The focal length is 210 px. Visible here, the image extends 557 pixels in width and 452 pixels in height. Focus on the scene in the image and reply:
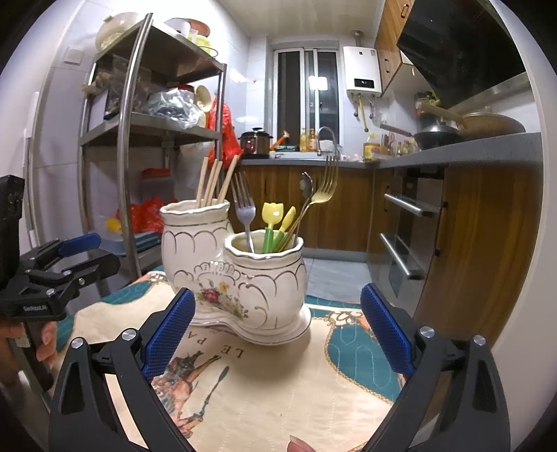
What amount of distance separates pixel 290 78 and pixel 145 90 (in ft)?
6.348

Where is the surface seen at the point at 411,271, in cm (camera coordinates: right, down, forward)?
(44.7, 14.0, 61.7)

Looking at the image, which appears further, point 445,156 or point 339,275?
point 339,275

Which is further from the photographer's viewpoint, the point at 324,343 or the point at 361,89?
the point at 361,89

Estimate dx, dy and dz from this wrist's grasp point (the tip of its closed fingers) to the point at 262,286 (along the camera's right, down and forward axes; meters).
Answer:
(-0.016, 0.015, 0.059)

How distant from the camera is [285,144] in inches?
86.75

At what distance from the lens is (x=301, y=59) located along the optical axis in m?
1.884

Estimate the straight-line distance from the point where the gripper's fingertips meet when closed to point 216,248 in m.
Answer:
0.107

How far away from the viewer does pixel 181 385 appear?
0.499ft

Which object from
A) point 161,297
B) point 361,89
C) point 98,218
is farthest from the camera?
point 361,89

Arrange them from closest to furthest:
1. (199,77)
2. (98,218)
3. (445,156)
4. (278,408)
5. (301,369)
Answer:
(278,408), (301,369), (445,156), (98,218), (199,77)

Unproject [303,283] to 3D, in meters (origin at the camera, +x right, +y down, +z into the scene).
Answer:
(0.024, 0.053, 0.209)

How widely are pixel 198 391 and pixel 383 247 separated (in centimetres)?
118.9

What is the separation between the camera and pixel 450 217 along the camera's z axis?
16.16 inches

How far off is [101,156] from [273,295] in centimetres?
93.9

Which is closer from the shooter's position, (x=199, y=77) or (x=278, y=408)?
(x=278, y=408)

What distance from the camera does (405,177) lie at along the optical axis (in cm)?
77.4

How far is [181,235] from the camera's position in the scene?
20.2 cm

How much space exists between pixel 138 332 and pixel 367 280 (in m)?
1.500

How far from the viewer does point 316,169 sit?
153.9 centimetres

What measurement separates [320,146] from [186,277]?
1964mm

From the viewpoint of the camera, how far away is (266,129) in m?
2.046

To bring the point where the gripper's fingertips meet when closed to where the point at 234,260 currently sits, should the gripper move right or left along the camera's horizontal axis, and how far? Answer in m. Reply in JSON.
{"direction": "left", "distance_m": 0.043}

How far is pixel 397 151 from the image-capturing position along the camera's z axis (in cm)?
155.2

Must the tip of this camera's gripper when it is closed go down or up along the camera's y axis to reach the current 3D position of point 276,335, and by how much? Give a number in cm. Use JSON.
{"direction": "down", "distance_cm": 7.7}

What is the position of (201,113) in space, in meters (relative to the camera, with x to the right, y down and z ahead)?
(-0.312, -0.467, 0.729)

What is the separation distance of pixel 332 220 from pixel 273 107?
1.470 m
